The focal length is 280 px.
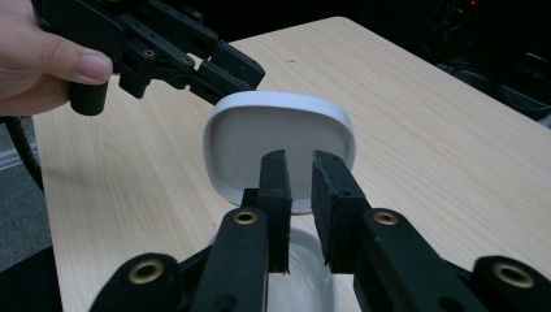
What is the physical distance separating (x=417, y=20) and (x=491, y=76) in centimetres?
57.2

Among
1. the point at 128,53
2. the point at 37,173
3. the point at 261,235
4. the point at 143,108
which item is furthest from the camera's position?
the point at 143,108

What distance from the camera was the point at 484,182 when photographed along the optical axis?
0.328 metres

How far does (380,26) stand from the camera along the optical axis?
145.5 centimetres

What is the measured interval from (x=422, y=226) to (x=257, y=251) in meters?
0.280

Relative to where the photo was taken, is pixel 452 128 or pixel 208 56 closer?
pixel 208 56

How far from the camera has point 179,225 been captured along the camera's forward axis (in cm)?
27.5

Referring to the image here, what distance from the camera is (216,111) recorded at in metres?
0.128

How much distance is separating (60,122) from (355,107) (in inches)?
15.60

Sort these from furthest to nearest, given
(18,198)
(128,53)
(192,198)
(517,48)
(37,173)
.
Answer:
(517,48)
(18,198)
(37,173)
(192,198)
(128,53)

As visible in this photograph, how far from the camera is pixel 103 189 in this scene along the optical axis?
0.978 ft

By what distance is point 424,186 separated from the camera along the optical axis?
1.047 ft

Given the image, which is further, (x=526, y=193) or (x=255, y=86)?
(x=526, y=193)

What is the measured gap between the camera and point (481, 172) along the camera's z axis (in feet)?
1.110

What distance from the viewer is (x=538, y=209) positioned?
30.6 cm

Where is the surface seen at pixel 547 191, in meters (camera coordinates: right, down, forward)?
(0.314, 0.042, 0.324)

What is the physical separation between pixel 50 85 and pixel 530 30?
1.867m

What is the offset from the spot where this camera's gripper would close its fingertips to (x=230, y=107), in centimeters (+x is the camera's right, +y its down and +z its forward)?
(-2.9, -2.8, 1.3)

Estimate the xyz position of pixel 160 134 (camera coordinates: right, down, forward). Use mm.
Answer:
(-144, -27, 355)

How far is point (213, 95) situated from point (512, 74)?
195.7 cm

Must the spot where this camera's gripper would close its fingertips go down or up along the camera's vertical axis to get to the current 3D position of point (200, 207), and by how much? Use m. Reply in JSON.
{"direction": "down", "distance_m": 0.046}

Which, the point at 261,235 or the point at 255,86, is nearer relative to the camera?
the point at 261,235

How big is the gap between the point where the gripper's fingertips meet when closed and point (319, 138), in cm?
3.0

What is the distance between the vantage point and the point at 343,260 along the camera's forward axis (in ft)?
0.247

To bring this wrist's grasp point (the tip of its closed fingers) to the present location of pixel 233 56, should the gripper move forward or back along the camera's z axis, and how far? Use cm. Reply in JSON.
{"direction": "forward", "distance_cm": 8.9}

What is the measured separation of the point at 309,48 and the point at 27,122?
1.172m

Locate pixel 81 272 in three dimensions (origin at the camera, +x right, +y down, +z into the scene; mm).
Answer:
(-167, 101, 242)
